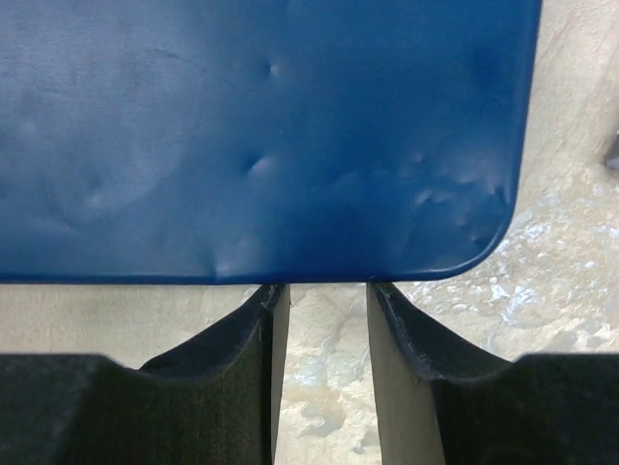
**From where this photo was taken, how far away is point 57,402 (cm)?**
3.3

**Based on this photo, what's the distance between point 57,402 and point 539,192 (cm)?**
19.6

**Please tell me the depth of point 188,187 as seen from the camera. Use cm.**
11.6

**Out of point 57,192 and point 539,192, which is closer in?**
point 57,192

